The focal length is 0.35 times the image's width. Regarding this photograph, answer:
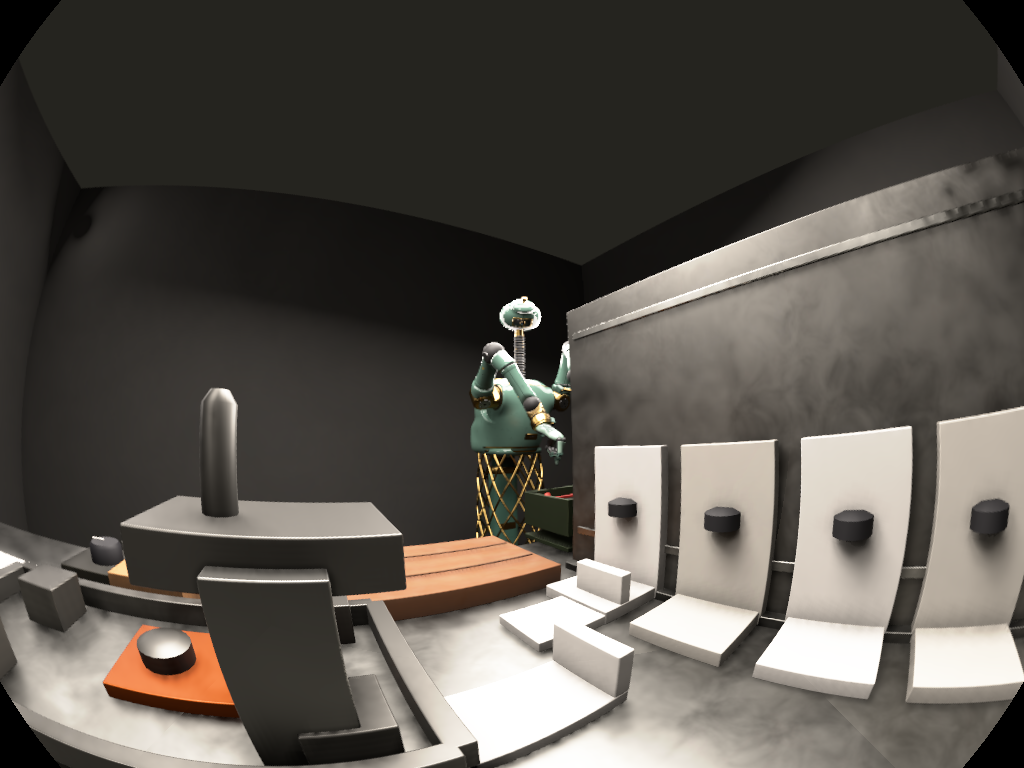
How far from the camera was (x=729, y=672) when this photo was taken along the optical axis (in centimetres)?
24.9

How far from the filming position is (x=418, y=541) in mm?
1856

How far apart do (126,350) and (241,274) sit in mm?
812

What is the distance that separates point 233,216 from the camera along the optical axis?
1471mm

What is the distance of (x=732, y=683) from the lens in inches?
9.02

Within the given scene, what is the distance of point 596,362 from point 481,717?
0.605 meters

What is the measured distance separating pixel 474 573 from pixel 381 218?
2.124 m

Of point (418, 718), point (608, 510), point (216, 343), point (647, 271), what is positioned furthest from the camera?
point (647, 271)

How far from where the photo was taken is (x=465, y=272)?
2266 mm

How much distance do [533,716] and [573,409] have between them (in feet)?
1.884

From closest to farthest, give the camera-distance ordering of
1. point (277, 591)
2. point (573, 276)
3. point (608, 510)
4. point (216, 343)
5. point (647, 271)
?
point (277, 591)
point (608, 510)
point (216, 343)
point (647, 271)
point (573, 276)

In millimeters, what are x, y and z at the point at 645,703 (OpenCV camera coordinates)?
(133, 318, 236)

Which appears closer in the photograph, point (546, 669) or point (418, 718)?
point (418, 718)

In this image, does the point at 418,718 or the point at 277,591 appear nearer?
the point at 277,591

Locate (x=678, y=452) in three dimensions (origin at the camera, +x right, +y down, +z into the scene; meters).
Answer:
(0.260, 0.107, 0.509)

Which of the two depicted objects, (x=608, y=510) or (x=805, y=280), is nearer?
(x=805, y=280)

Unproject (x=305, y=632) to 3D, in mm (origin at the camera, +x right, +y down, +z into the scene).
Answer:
(-115, 139, 142)

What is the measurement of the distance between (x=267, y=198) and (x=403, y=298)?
1.110 m

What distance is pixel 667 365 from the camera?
54.0cm

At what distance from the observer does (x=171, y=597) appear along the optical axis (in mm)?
240

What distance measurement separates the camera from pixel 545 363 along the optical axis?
2514 mm

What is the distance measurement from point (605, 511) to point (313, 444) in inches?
62.42

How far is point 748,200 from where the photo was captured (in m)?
1.587
